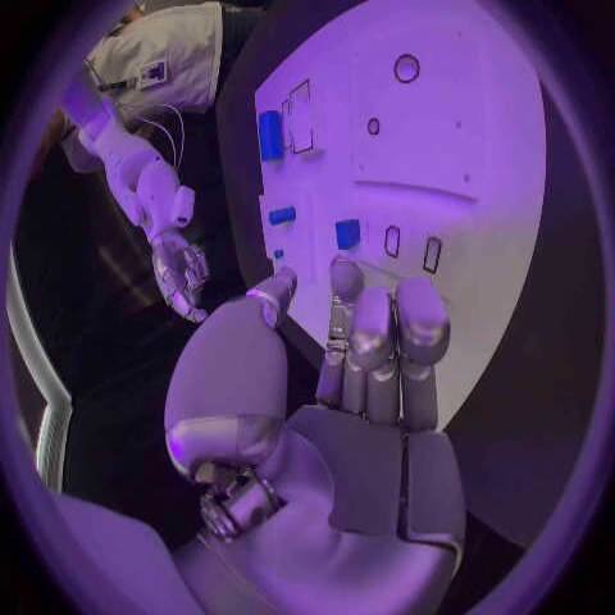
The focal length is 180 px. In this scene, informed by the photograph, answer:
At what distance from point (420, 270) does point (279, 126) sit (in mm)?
232

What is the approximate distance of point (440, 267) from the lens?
112 millimetres

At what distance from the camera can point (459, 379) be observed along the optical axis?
0.125 metres

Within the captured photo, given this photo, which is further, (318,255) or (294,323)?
(294,323)

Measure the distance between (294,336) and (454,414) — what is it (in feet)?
1.004

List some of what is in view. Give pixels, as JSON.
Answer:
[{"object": "black table", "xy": [513, 423]}, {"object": "task board", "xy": [486, 168]}]

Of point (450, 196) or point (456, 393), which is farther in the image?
point (456, 393)

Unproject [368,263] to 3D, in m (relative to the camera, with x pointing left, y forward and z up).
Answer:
(-0.059, 0.173, 0.037)

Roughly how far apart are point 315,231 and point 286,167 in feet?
0.312

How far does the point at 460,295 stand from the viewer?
107 mm

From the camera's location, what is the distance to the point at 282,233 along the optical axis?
26.1 centimetres

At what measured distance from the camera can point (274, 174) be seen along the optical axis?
247 mm

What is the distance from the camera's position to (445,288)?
114 millimetres

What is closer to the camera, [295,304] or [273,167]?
[273,167]

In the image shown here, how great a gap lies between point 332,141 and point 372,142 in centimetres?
5.4

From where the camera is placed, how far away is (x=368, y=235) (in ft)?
0.514

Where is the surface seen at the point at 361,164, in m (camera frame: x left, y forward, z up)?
(-0.046, 0.133, 0.103)

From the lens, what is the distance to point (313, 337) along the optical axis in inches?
12.22
